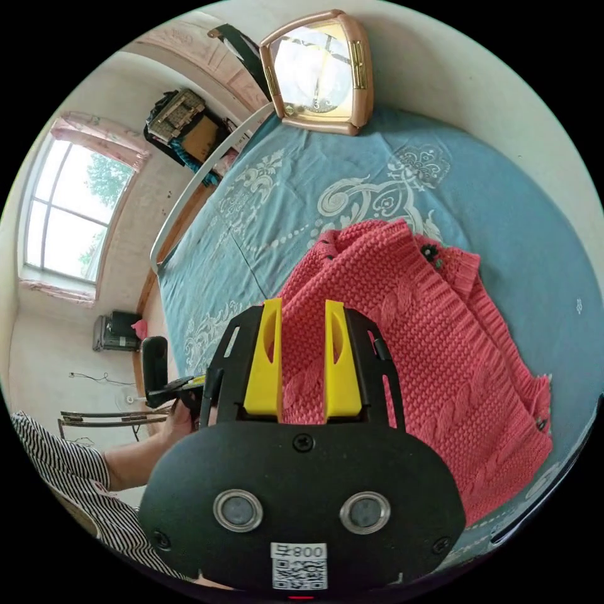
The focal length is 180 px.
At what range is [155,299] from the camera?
2481 mm

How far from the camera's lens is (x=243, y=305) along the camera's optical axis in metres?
0.354

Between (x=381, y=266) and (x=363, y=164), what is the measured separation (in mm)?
247

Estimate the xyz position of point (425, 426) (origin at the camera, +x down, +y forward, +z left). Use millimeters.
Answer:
(123, 132, -124)

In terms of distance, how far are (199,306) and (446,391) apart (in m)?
0.548

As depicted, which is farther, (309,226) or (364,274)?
(309,226)

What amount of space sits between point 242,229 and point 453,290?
44.7cm

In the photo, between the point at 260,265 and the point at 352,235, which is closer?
the point at 352,235

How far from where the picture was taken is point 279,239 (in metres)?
0.337

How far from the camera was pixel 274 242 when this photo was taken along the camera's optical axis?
1.121 feet

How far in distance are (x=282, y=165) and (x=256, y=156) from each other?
7.35 inches

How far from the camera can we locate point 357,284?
0.196m

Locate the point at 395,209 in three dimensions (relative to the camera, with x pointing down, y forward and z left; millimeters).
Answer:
(-155, 231, -141)

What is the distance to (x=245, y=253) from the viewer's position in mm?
378

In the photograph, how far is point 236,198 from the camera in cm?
44.8

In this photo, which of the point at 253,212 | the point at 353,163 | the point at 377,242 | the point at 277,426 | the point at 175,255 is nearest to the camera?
the point at 277,426

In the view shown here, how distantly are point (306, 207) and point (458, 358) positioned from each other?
13.75 inches

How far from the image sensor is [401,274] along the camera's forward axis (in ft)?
0.614

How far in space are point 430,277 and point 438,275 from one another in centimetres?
1.1

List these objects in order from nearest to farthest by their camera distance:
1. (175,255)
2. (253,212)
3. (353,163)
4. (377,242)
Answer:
(377,242)
(353,163)
(253,212)
(175,255)

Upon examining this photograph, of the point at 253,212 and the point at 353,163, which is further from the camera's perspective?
the point at 253,212

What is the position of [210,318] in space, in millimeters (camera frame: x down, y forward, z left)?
(27, 408, 242)

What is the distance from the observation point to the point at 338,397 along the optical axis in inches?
2.53
